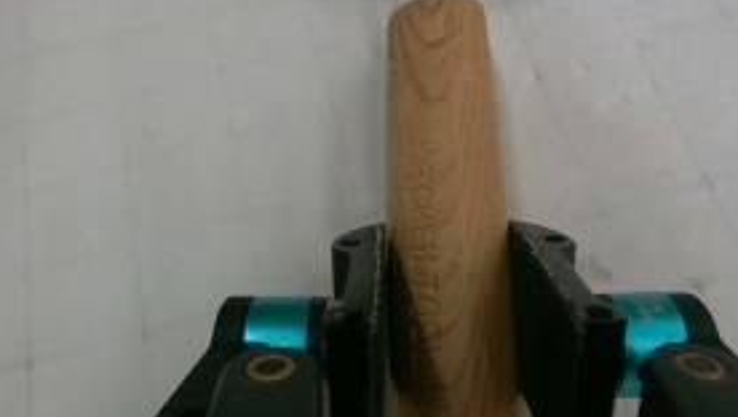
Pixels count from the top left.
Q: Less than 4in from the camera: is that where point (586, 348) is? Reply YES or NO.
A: YES
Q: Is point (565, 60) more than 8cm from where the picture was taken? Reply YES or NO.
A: YES
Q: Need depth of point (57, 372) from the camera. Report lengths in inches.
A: roughly 4.5in
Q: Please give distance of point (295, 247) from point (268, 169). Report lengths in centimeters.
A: roughly 2.0cm
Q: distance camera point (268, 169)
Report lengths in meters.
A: roughly 0.130m
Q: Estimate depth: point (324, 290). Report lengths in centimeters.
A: roughly 11.6cm
